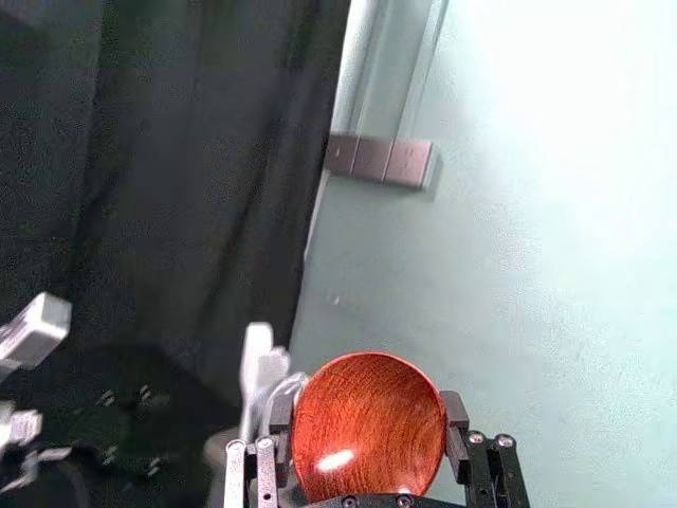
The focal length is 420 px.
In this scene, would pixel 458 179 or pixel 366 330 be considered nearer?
pixel 458 179

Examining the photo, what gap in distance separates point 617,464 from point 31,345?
2.624 ft

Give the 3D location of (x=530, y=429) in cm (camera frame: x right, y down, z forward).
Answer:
(33.9, 30.7, 72.7)

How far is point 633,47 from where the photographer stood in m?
0.666

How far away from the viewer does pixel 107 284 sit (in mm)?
815

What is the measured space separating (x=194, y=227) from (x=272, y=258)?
0.647 ft

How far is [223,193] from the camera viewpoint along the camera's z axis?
89.9 cm

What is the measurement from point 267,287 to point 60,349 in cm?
43.0

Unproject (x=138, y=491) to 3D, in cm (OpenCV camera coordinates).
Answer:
(-23.1, 27.3, 47.6)

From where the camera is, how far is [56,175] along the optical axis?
27.05 inches

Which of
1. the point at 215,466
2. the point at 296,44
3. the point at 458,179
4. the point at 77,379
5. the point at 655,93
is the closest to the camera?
the point at 215,466

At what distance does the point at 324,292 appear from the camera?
3.299ft

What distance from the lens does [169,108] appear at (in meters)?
0.784

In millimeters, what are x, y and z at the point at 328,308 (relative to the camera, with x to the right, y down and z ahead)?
(-22, 128, 996)

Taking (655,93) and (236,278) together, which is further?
(236,278)

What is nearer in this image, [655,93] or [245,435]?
[245,435]

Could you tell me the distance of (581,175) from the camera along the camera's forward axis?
0.701m

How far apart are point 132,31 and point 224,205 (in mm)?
358

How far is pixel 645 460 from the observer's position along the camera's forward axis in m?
0.633

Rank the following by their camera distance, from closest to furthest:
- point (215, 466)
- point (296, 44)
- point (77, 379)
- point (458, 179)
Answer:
point (215, 466) < point (77, 379) < point (458, 179) < point (296, 44)

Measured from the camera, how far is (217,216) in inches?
35.63

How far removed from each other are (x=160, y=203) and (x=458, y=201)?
1.946 ft

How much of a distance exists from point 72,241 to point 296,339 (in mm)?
536
